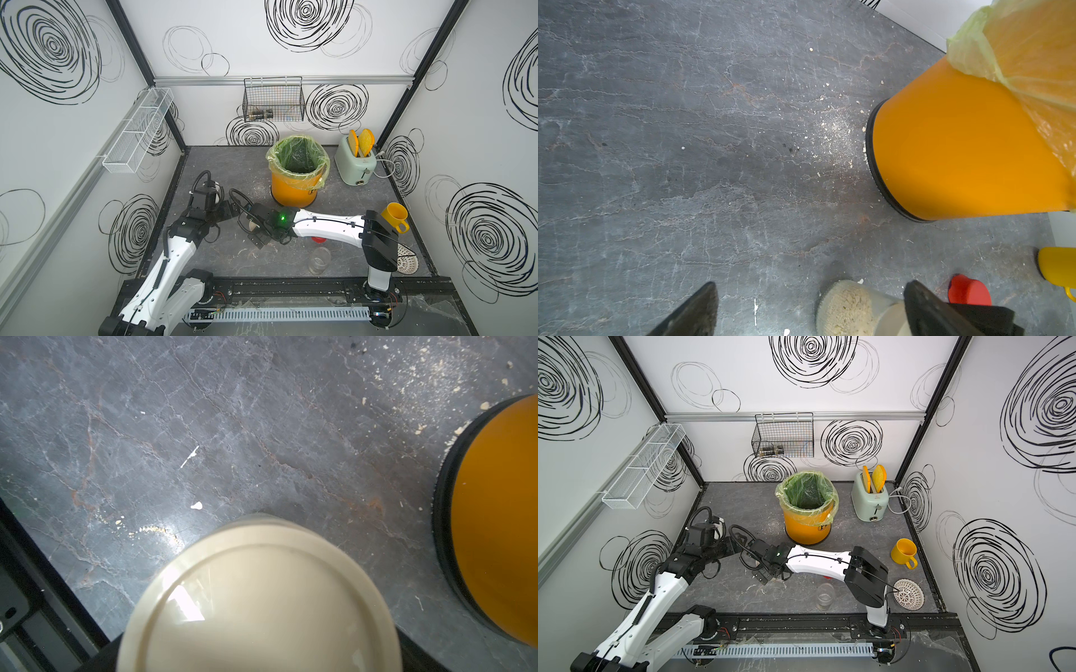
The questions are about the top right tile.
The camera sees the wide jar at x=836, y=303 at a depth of 0.224 m.
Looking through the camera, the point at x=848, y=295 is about 0.223 m away.
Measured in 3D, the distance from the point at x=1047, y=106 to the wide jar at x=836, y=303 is 0.256 m.
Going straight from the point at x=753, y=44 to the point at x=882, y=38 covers 0.290 m.
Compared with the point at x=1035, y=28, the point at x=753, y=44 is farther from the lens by 0.157 m.
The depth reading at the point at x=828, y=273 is 0.266 m.
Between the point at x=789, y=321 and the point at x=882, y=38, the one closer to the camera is the point at x=789, y=321.
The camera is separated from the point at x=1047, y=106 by 0.154 m.
